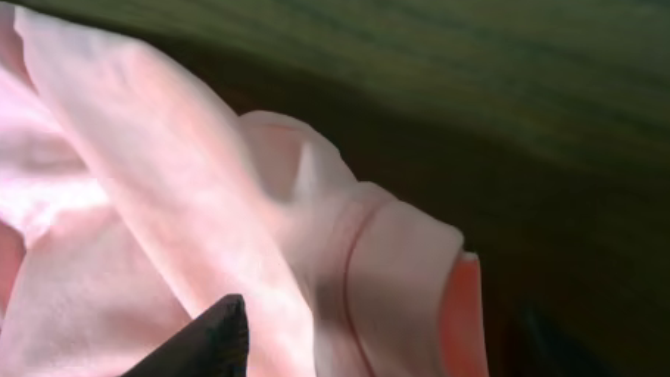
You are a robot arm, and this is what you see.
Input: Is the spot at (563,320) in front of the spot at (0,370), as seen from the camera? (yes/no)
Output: yes
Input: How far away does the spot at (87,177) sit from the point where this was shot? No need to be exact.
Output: 7 inches
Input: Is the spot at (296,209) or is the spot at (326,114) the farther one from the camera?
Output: the spot at (326,114)
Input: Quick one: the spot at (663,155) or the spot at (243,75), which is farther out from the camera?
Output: the spot at (243,75)
